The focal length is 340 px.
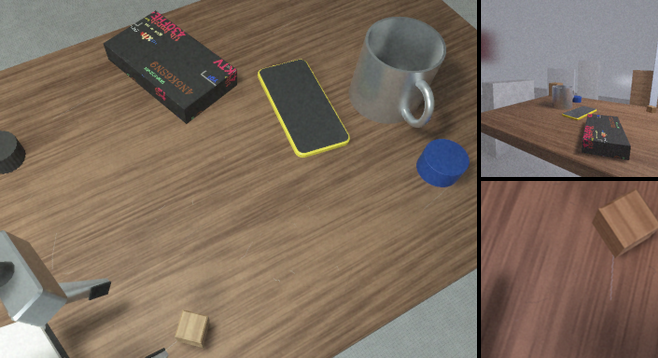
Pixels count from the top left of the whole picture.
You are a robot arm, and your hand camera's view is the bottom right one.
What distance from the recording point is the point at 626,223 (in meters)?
0.172

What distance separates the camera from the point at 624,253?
0.640ft

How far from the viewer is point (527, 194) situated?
0.647 feet

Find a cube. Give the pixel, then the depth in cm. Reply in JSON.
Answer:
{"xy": [626, 222], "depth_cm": 17.2}

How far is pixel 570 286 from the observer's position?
0.188 meters

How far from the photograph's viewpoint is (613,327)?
186 mm

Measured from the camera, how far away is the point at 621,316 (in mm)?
187

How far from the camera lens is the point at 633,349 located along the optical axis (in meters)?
0.184
